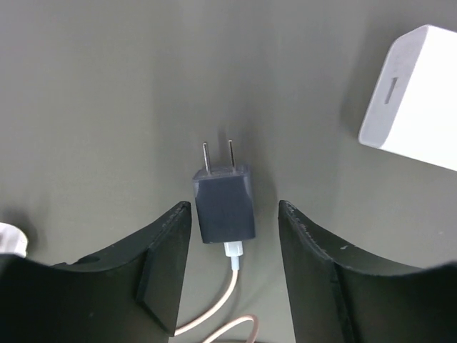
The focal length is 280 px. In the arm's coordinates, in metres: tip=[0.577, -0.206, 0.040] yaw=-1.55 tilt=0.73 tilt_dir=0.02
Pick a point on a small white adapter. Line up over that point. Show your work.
Small white adapter: at (410, 121)
Going straight down, the gripper lands at: (233, 207)
Offset right in the image ≈ 0.074 m
Offset up in the image ≈ 0.043 m
Image right, in the arm's axes = (cos(yaw), sin(yaw)) = (cos(-1.55), sin(-1.55)) = (0.021, -1.000)
Image up, in the arm's axes = (-sin(yaw), cos(yaw)) = (1.000, 0.021)
Move = offset right * image right + offset up * image up = 0.074 * (0.021, -1.000) + 0.043 * (1.000, 0.021) = (0.045, -0.073) m
Goal = tip + move = (0.577, -0.206) + (0.045, -0.073) = (0.622, -0.279) m
Distance to move = sqrt(0.045^2 + (-0.073)^2) = 0.086 m
Already lined up (within 0.02 m)? 0.086 >= 0.02, so no
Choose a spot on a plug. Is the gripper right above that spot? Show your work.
Plug: at (223, 189)
Going straight down, the gripper lands at: (233, 207)
Offset right in the image ≈ -0.005 m
Offset up in the image ≈ 0.014 m
Image right, in the arm's axes = (cos(yaw), sin(yaw)) = (cos(-1.55), sin(-1.55)) = (0.021, -1.000)
Image up, in the arm's axes = (-sin(yaw), cos(yaw)) = (1.000, 0.021)
Move = offset right * image right + offset up * image up = -0.005 * (0.021, -1.000) + 0.014 * (1.000, 0.021) = (0.014, 0.005) m
Goal = tip + move = (0.577, -0.206) + (0.014, 0.005) = (0.591, -0.201) m
Distance to move = sqrt(0.014^2 + 0.005^2) = 0.015 m
Lined up (within 0.02 m)? 0.015 < 0.02, so yes
